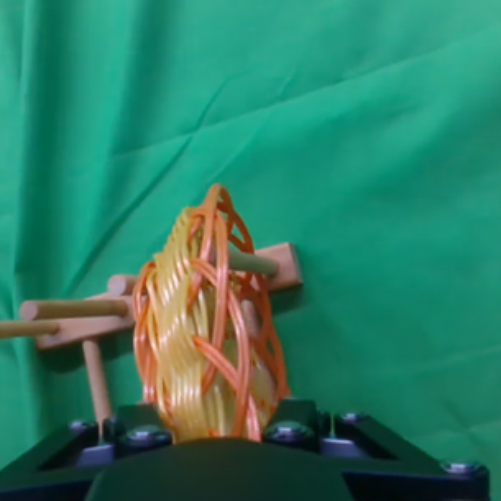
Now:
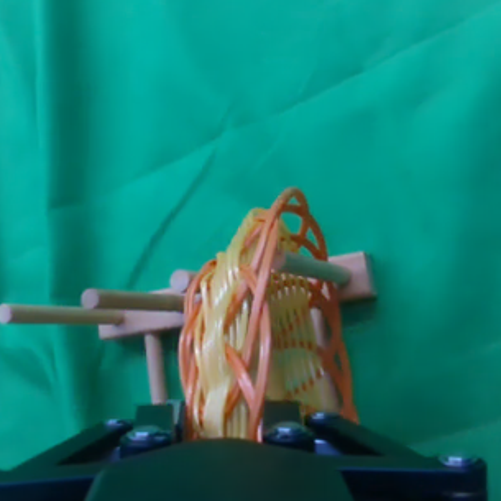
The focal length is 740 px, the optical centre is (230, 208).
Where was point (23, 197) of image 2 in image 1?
[2, 161]
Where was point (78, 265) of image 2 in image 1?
[52, 235]
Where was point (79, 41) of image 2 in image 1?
[73, 10]
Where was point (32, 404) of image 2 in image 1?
out of view
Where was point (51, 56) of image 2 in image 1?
[43, 21]
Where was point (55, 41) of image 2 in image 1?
[48, 7]
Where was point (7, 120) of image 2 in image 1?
out of view
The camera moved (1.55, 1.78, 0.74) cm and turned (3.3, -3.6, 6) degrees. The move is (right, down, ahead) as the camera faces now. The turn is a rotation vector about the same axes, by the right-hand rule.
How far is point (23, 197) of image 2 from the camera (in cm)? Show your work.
Match in image 1: (2, 161)
Lens distortion: small
Corrected for the turn = (2, 161) rotated by (-3.3, 3.6, -6) degrees = (51, 225)
Shift in x = 51 − 23 = 28 px
Pixels from centre = 51 − 230 = -179 px
Depth = (focal length × move right − pixels from centre × move ahead) ÷ shift = (740 × 1.55 − (-179) × 0.74) ÷ 28 = (1147 − (-132.46)) ÷ 28 = 1279.46 ÷ 28 = 45.7 cm
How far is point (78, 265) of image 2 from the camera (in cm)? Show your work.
Match in image 1: (52, 235)
Lens distortion: small
Corrected for the turn = (52, 235) rotated by (-3.3, 3.6, -6) degrees = (106, 293)
Shift in x = 106 − 78 = 28 px
Pixels from centre = 106 − 230 = -124 px
Depth = (focal length × move right − pixels from centre × move ahead) ÷ shift = (740 × 1.55 − (-124) × 0.74) ÷ 28 = (1147 − (-91.76)) ÷ 28 = 1238.76 ÷ 28 = 44.2 cm
